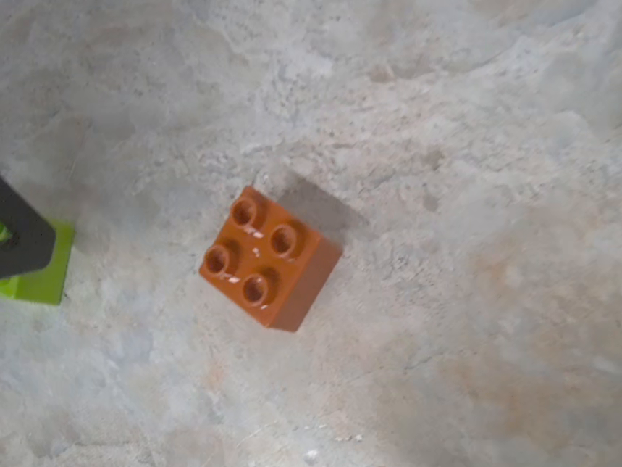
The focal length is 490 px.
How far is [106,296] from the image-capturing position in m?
0.21

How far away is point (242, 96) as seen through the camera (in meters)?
0.20

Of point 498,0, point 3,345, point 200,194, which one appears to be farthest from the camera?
point 3,345

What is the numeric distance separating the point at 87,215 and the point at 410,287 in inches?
5.57

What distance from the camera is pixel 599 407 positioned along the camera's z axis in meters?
0.12

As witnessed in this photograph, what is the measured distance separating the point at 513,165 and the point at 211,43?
0.13 meters

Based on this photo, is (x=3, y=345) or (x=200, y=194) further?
(x=3, y=345)

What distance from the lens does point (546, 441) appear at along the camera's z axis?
5.00 inches

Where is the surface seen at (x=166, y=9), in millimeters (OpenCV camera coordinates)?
(-57, -83, 228)

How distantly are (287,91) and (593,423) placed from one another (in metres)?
0.15

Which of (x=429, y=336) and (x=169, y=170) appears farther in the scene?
(x=169, y=170)

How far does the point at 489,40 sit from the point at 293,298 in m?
0.10

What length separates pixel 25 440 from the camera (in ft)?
0.69

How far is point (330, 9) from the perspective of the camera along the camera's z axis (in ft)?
0.64

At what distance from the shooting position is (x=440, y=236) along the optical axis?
0.16m

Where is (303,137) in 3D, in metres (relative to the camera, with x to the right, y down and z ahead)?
(-0.001, -0.031, 0.186)

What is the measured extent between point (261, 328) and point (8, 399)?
0.12 meters

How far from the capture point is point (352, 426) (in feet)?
0.50

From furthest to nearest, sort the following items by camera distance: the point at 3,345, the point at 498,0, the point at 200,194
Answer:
the point at 3,345
the point at 200,194
the point at 498,0

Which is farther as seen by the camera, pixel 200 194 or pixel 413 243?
pixel 200 194

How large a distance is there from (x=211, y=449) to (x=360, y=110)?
0.405ft

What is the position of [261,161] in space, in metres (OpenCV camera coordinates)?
(-0.017, -0.023, 0.192)

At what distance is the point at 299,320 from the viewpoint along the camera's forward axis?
0.544ft
